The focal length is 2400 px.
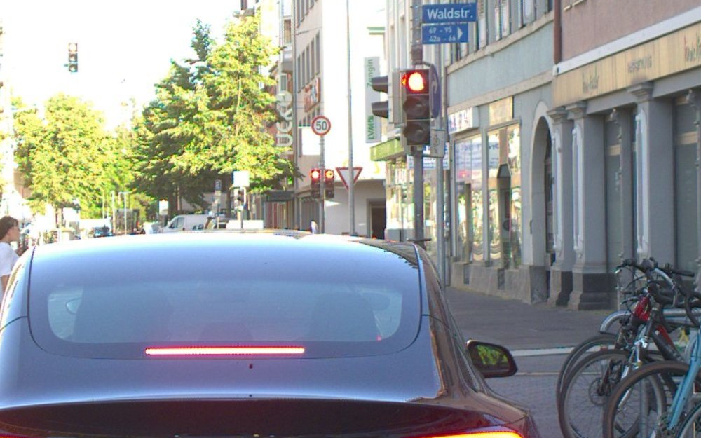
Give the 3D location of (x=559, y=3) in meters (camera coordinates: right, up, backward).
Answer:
(3.65, 3.74, -42.37)

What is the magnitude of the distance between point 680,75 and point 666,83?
18.3 inches

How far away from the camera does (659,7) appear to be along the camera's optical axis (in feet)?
110

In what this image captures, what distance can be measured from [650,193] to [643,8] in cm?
273

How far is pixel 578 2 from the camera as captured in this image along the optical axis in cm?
3972

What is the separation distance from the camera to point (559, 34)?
42368 millimetres

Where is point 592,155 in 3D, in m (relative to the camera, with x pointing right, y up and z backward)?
(3.93, 1.02, -39.28)

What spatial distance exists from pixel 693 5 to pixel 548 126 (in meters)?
12.4

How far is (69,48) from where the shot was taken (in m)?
64.3

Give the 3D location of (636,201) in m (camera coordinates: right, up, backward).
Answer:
(4.44, 0.27, -37.60)

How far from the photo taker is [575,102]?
4084cm

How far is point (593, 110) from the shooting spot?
38.6 meters

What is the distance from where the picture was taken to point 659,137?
32935 mm

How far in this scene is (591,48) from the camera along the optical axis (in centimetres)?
3899

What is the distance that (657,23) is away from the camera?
33.7 meters

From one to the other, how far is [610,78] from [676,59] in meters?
4.71

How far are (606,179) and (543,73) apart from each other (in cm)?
697
